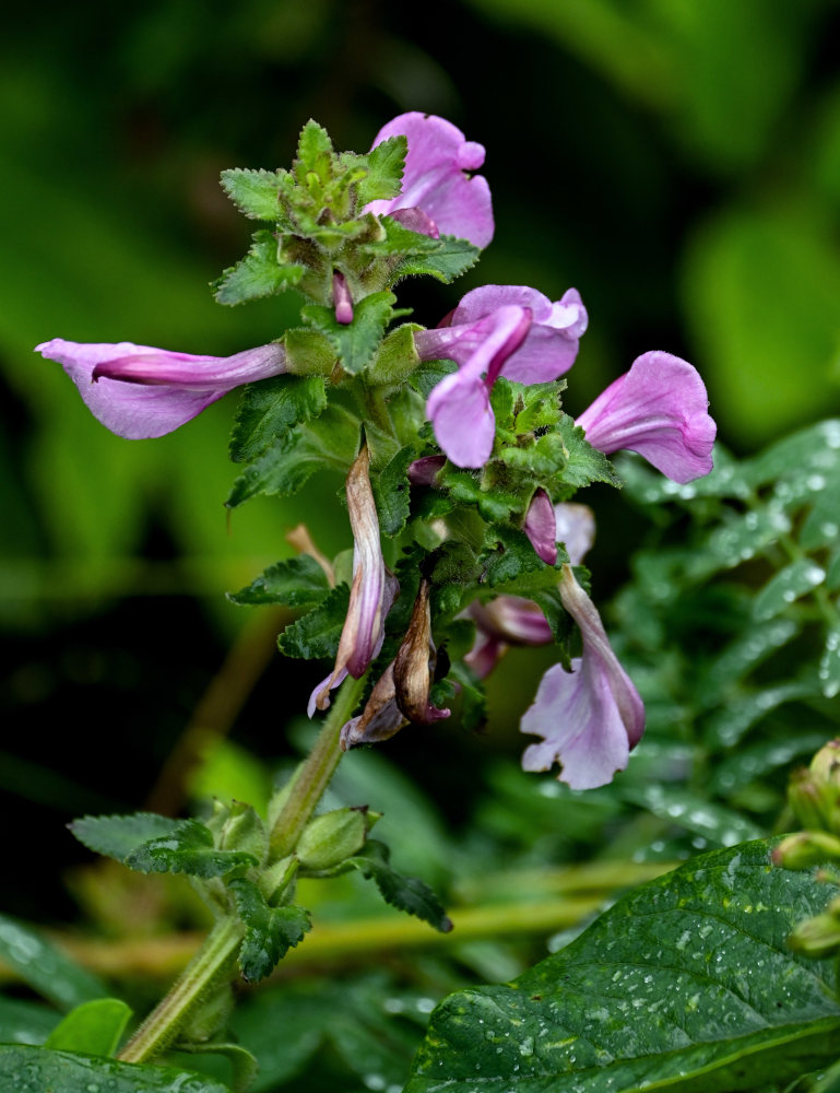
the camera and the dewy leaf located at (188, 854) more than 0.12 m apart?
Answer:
yes
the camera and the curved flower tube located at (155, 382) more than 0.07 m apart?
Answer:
yes
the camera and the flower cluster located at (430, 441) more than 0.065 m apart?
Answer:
yes
